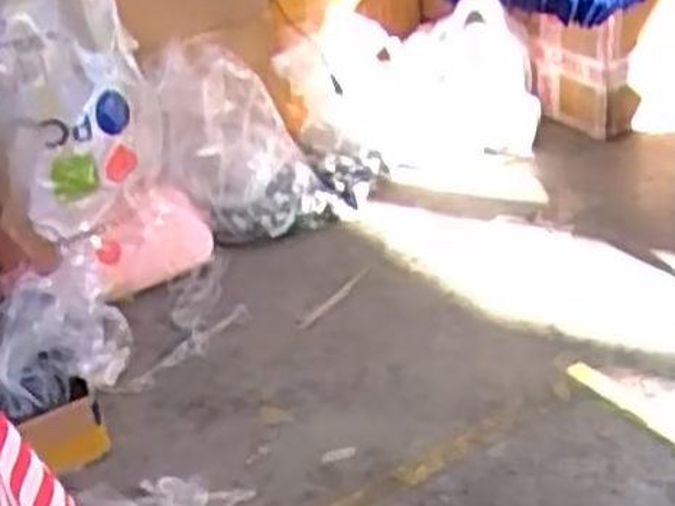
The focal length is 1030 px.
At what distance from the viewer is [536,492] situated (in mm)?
1309

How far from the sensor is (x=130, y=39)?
68.28 inches

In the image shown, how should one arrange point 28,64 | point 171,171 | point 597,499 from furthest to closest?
point 171,171 > point 28,64 > point 597,499

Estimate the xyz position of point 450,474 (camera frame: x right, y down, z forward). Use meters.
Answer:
(0.148, 0.290, 1.353)

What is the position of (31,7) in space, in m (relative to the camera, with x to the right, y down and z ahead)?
(-0.478, -0.382, 1.601)

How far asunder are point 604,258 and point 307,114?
58.4 cm

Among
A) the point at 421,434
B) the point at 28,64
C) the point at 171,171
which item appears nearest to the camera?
the point at 421,434

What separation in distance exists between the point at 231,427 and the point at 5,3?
743 millimetres

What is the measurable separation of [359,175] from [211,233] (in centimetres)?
28.0

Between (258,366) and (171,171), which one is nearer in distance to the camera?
(258,366)

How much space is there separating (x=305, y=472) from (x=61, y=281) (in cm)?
44.1

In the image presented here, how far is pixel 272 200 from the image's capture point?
1782mm

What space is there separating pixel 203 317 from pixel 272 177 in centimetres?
27.5

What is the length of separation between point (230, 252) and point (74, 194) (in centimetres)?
27.3

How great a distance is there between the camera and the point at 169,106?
1.685 meters

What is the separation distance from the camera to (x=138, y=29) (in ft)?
5.879

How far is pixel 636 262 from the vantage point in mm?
1632

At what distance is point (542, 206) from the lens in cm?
175.8

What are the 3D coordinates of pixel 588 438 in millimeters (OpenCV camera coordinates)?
(332, 245, 1358)

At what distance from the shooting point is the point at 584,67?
181.4cm

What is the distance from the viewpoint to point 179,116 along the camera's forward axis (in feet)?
5.639

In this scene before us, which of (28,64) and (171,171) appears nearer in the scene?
(28,64)

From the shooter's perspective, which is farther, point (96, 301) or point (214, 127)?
point (214, 127)
